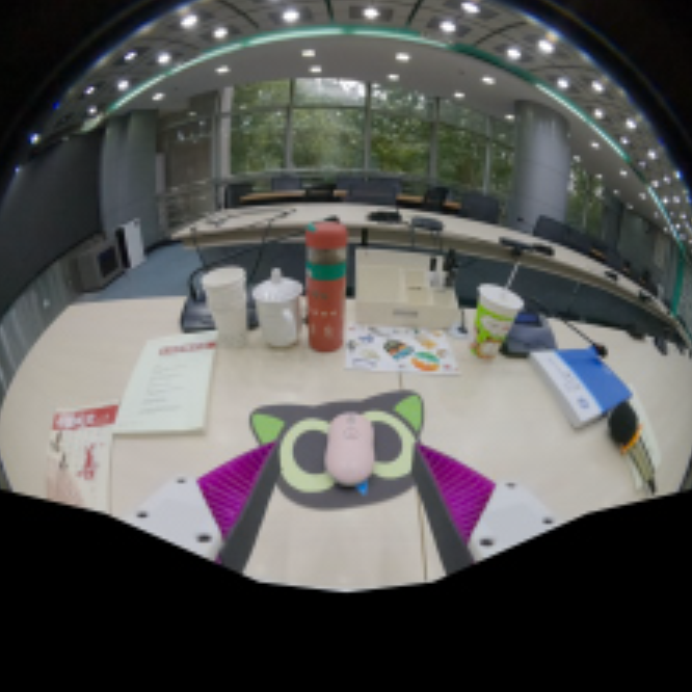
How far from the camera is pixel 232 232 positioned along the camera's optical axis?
1.48 meters

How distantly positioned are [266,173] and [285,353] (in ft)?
15.83

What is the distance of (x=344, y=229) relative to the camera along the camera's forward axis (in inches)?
15.42

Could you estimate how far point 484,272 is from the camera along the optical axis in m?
2.70

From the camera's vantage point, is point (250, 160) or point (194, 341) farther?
point (250, 160)

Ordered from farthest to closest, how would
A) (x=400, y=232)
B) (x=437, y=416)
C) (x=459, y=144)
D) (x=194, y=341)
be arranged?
(x=459, y=144) > (x=400, y=232) > (x=194, y=341) > (x=437, y=416)

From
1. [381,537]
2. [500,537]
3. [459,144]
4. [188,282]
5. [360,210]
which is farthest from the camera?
[459,144]

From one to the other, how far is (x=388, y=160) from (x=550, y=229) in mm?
3051

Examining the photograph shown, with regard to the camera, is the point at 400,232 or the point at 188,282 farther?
the point at 400,232

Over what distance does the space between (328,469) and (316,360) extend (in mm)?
226

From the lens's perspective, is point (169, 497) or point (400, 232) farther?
point (400, 232)

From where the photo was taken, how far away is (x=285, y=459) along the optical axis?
31.6cm

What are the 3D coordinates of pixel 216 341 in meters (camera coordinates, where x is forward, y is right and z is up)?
(0.497, -0.255, 0.009)

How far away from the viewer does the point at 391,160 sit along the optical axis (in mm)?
4040

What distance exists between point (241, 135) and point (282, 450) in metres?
5.27

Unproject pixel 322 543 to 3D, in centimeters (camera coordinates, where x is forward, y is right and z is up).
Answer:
(23.1, -2.5, -20.9)

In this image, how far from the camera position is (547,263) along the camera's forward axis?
1473mm

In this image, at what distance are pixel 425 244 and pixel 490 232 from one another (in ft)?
2.33

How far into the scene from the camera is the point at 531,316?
0.54 m

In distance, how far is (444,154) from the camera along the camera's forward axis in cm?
392.3

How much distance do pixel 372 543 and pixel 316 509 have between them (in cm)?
7.5

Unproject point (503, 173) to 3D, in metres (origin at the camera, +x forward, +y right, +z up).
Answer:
(3.999, 3.224, 3.542)

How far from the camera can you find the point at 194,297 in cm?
55.9
